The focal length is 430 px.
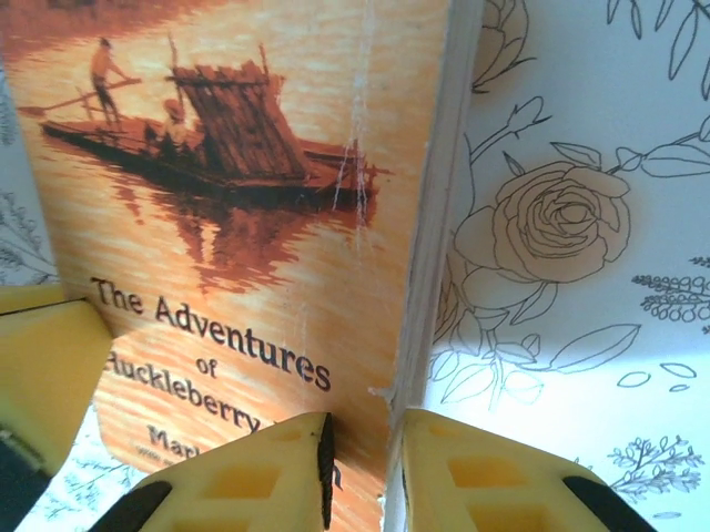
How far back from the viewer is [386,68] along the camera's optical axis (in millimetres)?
66

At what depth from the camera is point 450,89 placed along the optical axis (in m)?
0.071

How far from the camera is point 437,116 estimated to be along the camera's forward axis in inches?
2.67

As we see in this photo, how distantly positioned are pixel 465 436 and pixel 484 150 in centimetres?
5.5

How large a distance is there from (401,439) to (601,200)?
0.061 meters

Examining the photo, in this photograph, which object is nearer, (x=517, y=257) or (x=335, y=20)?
(x=335, y=20)

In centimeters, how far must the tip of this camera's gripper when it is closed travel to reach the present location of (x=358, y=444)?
0.3

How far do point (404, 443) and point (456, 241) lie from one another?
0.045 meters

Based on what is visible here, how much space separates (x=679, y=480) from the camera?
101 mm

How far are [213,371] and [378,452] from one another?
0.045 m

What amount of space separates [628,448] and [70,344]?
0.138m

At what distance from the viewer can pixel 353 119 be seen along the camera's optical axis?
0.070m

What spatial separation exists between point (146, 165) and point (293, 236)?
0.038 meters

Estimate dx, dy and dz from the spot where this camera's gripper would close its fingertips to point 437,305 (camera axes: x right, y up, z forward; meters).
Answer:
(0.018, 0.026, 0.009)

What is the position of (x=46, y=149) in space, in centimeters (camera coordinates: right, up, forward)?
(-7.5, 2.8, 10.3)

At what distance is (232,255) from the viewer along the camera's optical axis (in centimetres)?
9.1

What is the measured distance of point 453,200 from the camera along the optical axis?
3.61 inches

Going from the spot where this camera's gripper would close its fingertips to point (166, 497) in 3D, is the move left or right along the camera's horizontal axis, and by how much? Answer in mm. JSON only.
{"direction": "left", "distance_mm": 28}

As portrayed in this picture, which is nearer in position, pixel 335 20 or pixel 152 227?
pixel 335 20

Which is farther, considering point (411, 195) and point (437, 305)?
point (437, 305)

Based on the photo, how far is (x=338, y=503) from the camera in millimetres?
103

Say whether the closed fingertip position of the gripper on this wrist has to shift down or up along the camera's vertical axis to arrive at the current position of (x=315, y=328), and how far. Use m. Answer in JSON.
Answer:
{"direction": "up", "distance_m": 0.023}

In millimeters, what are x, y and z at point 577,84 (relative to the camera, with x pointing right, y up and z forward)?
(40, 33, 78)

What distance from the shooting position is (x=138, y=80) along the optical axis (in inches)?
3.36

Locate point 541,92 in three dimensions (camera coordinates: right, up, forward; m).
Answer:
(0.035, 0.033, 0.081)
